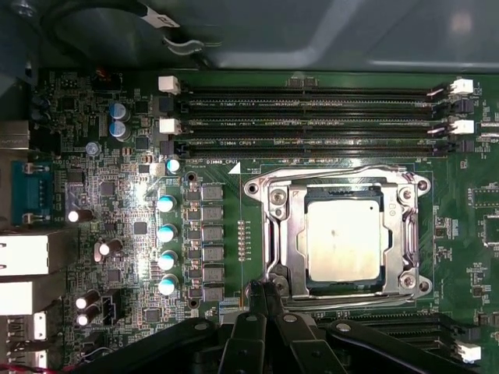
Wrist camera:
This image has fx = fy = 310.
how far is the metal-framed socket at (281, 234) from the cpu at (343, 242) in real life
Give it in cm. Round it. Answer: 3 cm.
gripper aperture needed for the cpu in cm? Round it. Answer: 4 cm.
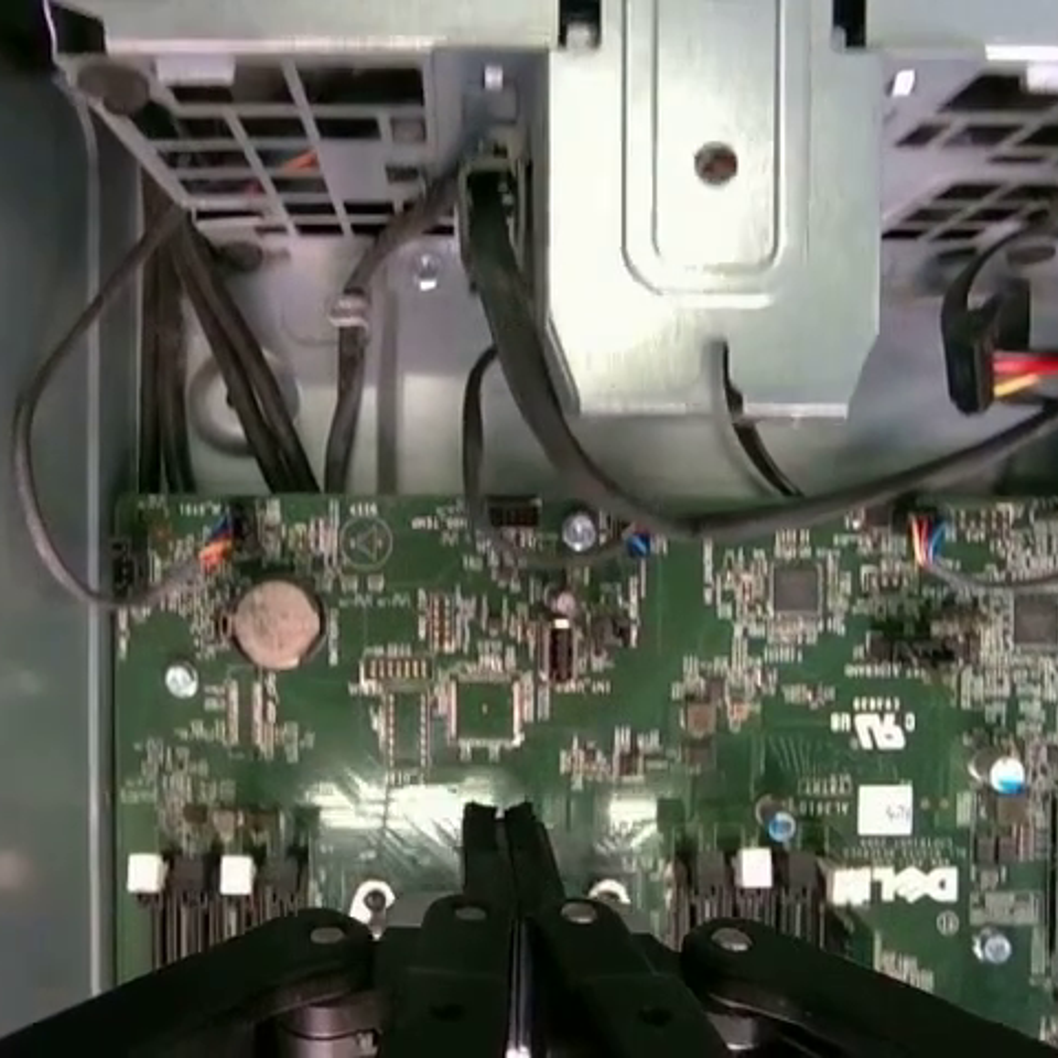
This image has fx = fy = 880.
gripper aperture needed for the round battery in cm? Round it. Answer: 2 cm.
